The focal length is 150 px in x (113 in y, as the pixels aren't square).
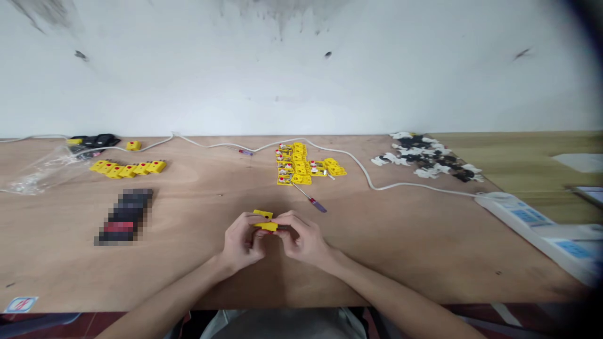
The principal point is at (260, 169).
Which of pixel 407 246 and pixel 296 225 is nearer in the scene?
pixel 296 225

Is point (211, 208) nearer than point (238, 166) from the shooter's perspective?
Yes

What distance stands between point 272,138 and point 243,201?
0.34 metres

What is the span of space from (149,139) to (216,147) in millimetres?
282

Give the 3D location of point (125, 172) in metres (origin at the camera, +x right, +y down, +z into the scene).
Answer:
(-0.416, 0.012, 0.459)

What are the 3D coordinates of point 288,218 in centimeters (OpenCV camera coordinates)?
(5.0, 11.1, 26.0)

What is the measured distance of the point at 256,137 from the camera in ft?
1.94

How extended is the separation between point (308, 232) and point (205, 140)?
51.6 centimetres

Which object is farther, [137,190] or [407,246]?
[137,190]

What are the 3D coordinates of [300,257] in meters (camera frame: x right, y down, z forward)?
(0.068, 0.195, 0.250)

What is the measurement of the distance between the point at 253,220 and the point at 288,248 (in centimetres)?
8.5

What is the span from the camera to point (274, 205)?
39.5 cm

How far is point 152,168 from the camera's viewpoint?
46.7cm

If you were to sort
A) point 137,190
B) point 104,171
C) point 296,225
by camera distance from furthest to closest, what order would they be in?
point 104,171 > point 137,190 > point 296,225

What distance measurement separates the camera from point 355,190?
42.4 centimetres

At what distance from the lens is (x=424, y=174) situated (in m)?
0.46

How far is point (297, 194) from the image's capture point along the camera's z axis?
41.3cm

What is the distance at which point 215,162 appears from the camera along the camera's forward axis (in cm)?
49.1

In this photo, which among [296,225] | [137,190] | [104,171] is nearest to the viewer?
[296,225]

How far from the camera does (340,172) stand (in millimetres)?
458

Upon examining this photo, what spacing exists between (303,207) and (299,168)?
0.15 metres

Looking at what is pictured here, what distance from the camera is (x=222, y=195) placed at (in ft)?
1.37

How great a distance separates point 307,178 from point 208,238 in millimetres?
328
